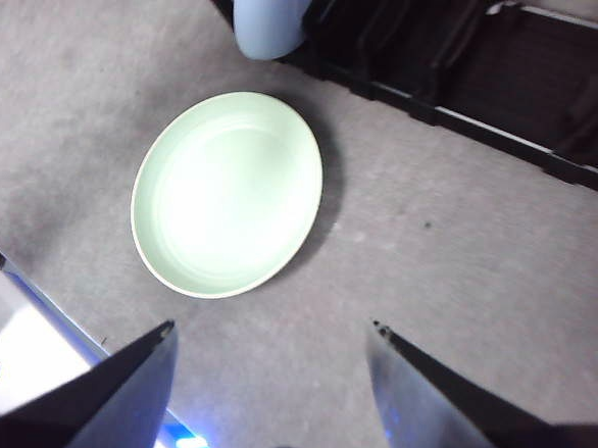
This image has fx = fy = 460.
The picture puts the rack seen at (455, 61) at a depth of 38 cm.
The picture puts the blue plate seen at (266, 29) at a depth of 38 cm.
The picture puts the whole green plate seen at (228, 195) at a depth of 45 cm.
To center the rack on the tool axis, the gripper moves 14 cm right and 7 cm up.
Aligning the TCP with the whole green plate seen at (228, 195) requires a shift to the left.
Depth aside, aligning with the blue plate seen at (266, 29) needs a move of 1 cm left and 10 cm up.
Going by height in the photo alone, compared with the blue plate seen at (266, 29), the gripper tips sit lower.
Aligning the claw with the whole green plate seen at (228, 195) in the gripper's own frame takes 5 cm left and 5 cm down.
